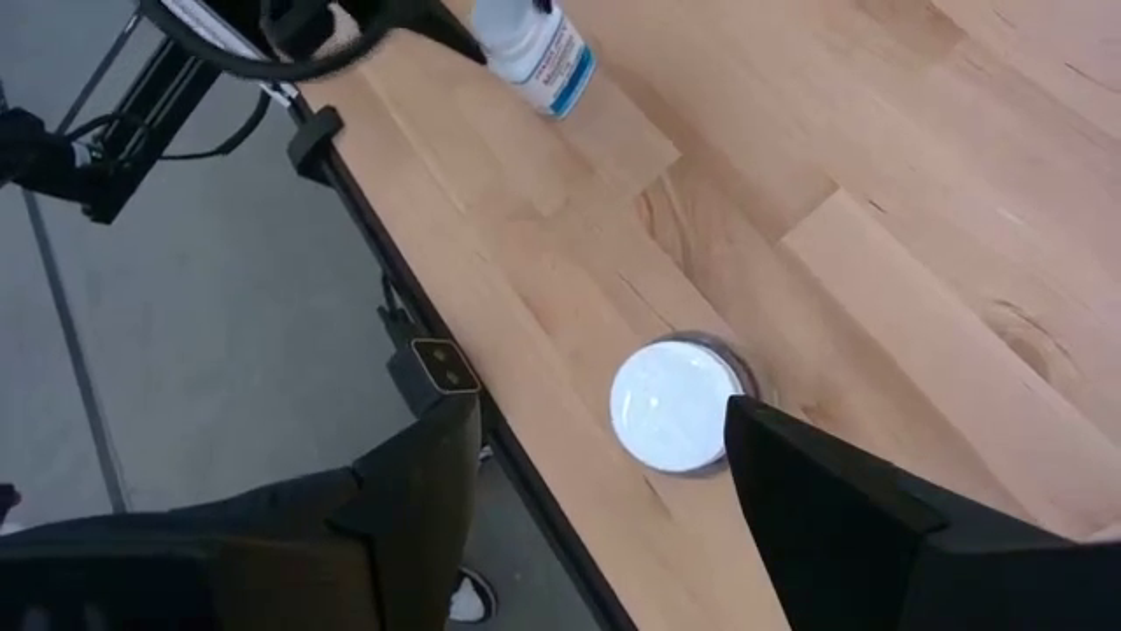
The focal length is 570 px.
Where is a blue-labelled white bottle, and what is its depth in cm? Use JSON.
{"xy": [538, 53], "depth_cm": 32.4}
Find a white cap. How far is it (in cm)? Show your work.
Pixel: (675, 384)
Edges: (652, 467), (692, 344)
Apparent size = √((692 - 652)² + (467 - 344)²) = 129 px
Actual size ≈ 4.9 cm
Distance = focal length × actual size / apparent size = 570 × 4.9 / 129 = 21.7 cm
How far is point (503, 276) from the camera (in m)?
0.390
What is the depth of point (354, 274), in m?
1.650
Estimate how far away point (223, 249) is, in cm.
195.1
